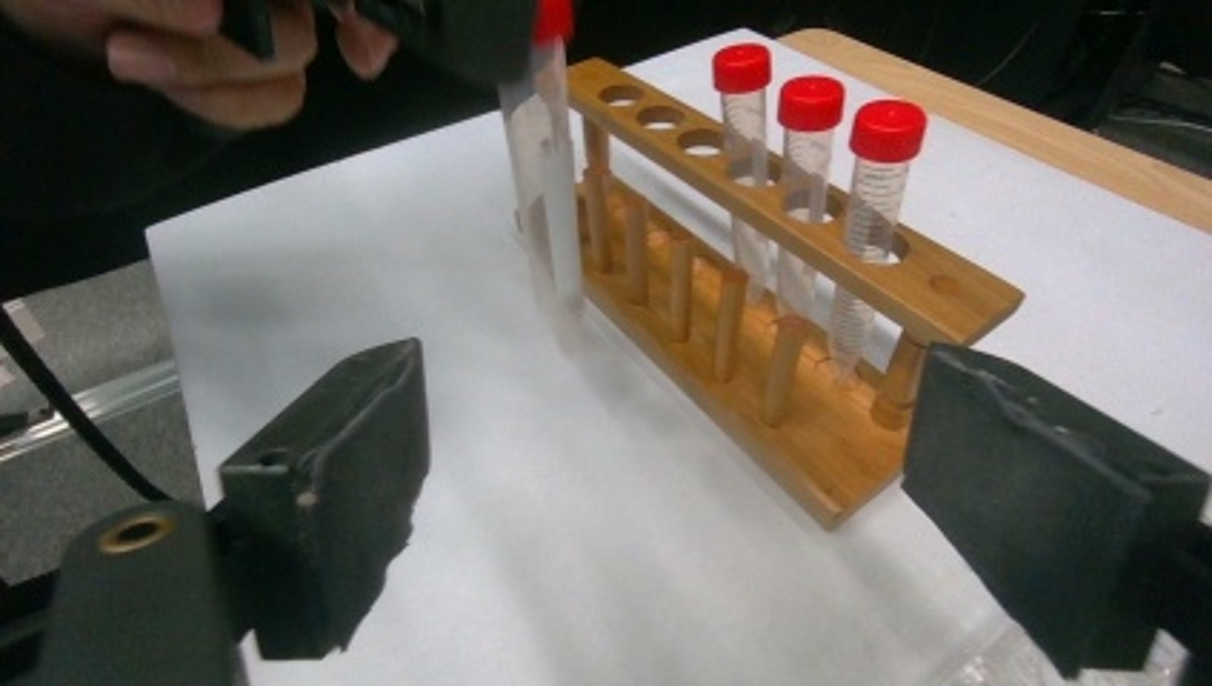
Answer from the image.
Operator: How broad is the red cap at pixel column 890, row 121? Use inches.
Robot: approx. 0.7 in
Operator: ok so the light wooden test-tube rack and the red cap at pixel column 890, row 121, which one is further away from the camera in this shot
Robot: the light wooden test-tube rack
